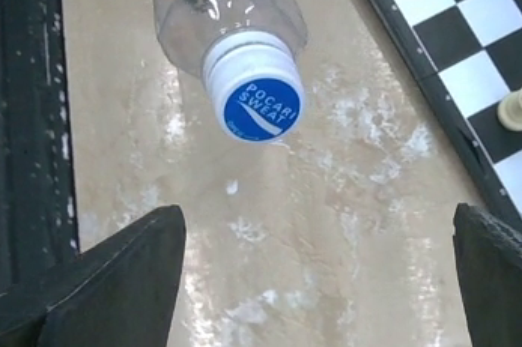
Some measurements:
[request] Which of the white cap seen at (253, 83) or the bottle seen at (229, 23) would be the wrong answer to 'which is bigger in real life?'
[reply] the white cap
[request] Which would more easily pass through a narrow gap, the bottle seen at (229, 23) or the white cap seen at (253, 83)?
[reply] the white cap
